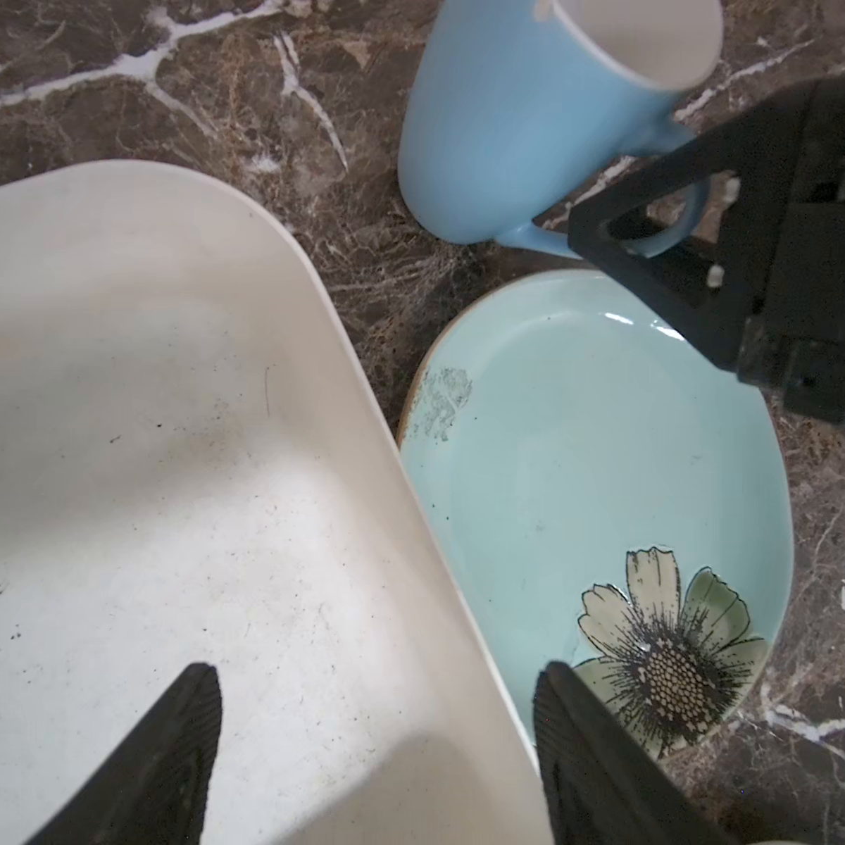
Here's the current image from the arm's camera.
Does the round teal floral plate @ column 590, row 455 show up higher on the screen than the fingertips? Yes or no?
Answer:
Yes.
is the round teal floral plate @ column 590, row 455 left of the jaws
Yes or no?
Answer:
No.
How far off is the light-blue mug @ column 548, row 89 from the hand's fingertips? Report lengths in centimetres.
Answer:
15 centimetres.
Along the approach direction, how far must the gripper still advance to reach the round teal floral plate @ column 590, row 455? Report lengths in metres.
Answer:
0.13 metres.
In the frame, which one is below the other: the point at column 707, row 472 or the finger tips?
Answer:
The finger tips.
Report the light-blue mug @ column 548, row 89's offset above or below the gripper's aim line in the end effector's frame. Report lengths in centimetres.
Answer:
11 centimetres up.
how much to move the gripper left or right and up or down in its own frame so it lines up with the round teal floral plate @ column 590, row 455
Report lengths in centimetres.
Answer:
10 centimetres right, then 3 centimetres down.
